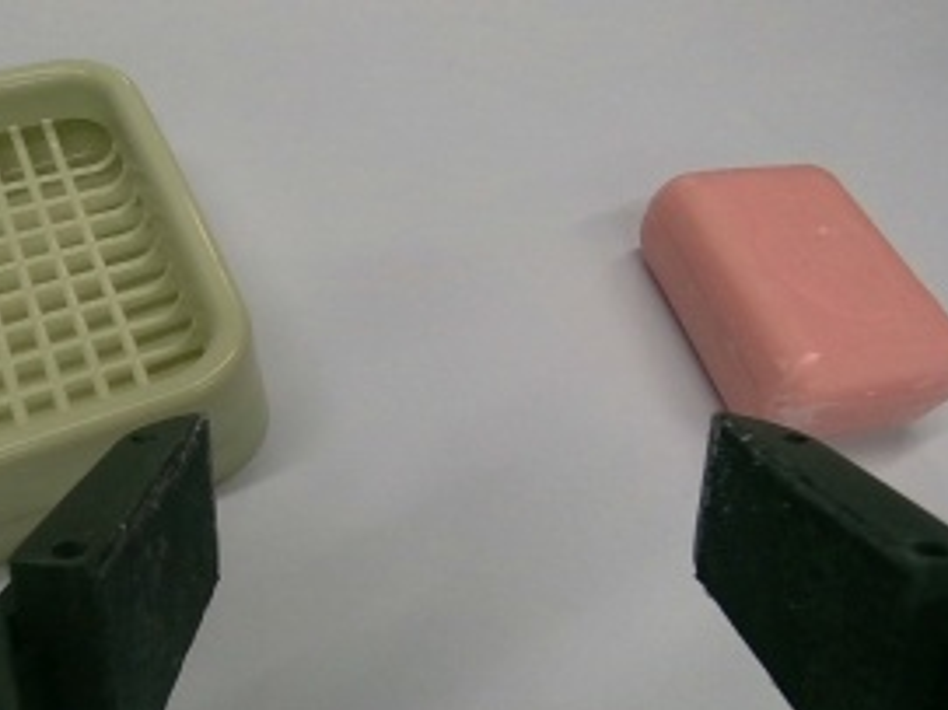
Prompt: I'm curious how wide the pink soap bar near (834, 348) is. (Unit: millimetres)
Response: roughly 80mm

